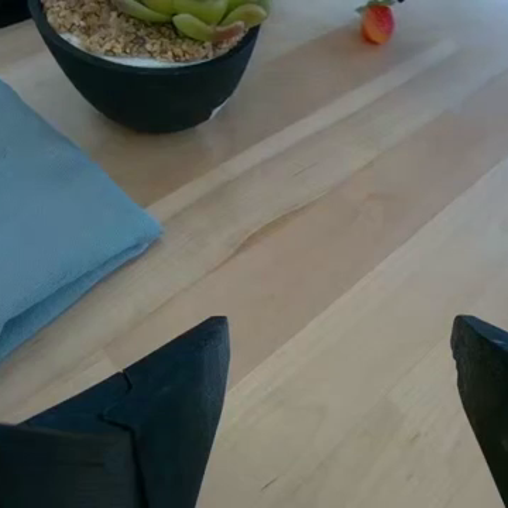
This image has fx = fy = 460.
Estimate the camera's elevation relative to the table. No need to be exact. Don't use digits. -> Twenty centimetres.
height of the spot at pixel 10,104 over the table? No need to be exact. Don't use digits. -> Two centimetres.
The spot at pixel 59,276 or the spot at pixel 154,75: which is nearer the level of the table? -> The spot at pixel 59,276.
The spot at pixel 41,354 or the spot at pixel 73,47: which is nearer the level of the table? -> The spot at pixel 41,354.
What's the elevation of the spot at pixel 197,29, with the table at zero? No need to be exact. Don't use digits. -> Seven centimetres.
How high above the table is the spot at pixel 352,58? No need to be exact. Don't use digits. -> Zero centimetres.
